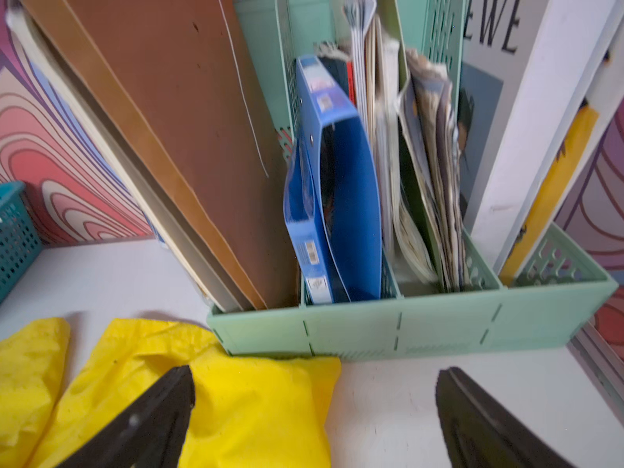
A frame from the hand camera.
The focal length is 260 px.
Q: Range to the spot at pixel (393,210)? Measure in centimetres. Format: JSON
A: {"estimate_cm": 23.2}
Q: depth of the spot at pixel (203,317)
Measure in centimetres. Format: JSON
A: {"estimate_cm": 33.4}
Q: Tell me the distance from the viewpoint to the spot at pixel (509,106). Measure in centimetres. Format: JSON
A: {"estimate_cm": 18.2}
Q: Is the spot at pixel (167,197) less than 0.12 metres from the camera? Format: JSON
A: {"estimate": false}
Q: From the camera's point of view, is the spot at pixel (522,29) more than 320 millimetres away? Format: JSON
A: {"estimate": false}
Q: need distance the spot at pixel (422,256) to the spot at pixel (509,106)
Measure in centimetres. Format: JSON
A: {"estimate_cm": 13.4}
